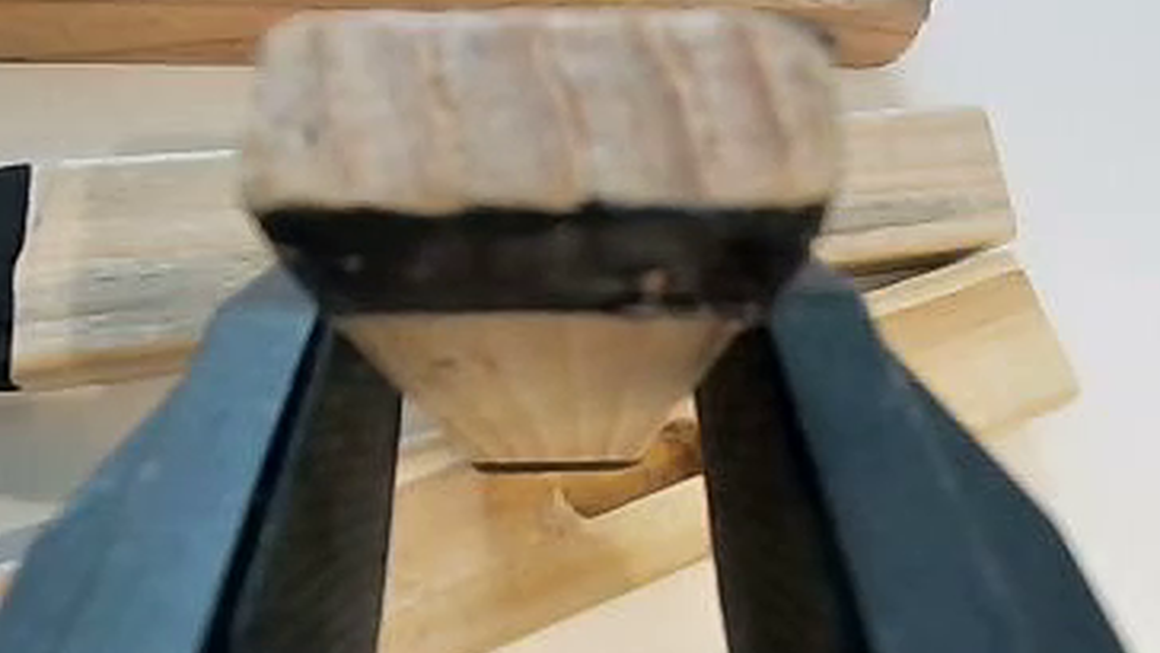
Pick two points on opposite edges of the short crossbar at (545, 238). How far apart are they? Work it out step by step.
Physical size: about 3.4 cm
Endpoints: (269, 238), (817, 238)
Apparent size = 817 - 269 = 548 px
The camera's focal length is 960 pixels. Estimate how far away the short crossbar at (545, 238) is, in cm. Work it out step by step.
Distance from the camera = focal length * physical size / apparent size = 960 * 3.4 / 548 = 6.0 cm
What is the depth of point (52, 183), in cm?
13.4
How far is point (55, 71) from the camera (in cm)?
15.7
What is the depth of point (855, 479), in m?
0.06
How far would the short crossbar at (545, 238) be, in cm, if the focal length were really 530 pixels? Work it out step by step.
Distance from the camera = focal length * physical size / apparent size = 530 * 3.4 / 548 = 3.3 cm
